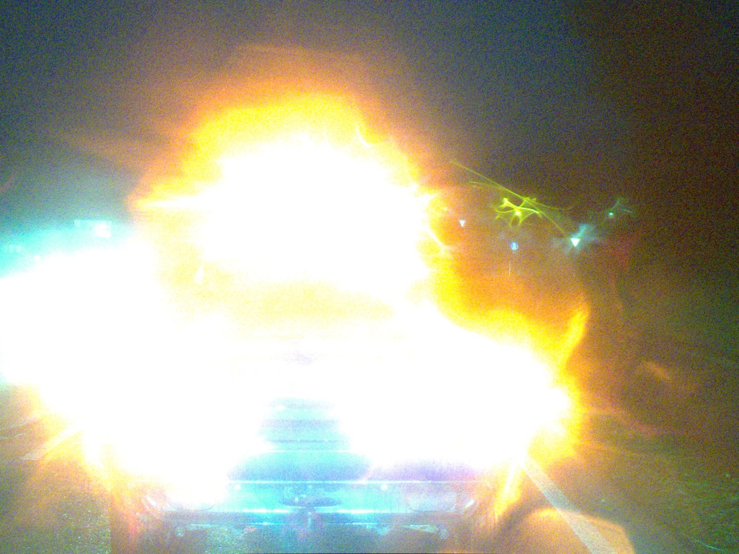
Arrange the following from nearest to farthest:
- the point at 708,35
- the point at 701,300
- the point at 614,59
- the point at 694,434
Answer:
the point at 694,434
the point at 701,300
the point at 708,35
the point at 614,59

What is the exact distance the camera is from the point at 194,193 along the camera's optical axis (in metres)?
6.56

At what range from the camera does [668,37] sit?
1514 inches

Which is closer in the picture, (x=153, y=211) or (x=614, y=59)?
(x=153, y=211)

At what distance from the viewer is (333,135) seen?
6395mm

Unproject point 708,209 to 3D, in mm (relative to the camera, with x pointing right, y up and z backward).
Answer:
(7737, 1537, -36164)

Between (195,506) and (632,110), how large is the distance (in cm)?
4434

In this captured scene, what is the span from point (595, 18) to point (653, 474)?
30777mm

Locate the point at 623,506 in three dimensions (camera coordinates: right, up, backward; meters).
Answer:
(1.49, -1.34, -9.29)

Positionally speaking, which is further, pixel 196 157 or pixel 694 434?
pixel 694 434

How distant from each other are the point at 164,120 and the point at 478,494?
6.48 ft

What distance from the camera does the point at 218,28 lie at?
6287 mm

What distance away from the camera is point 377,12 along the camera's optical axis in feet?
20.9

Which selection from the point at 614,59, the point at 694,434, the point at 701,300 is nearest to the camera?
the point at 694,434

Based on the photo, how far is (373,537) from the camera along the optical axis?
6.35m

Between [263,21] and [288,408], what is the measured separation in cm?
159

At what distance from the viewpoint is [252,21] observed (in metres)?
6.51

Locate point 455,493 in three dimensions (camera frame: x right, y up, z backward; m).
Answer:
(0.35, -0.87, -6.37)

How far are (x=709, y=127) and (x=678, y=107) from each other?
231 centimetres

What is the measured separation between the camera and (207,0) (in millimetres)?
6329

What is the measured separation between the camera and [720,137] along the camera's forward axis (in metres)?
36.0

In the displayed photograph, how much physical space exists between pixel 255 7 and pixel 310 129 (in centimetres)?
54

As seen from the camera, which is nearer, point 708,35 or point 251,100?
point 251,100
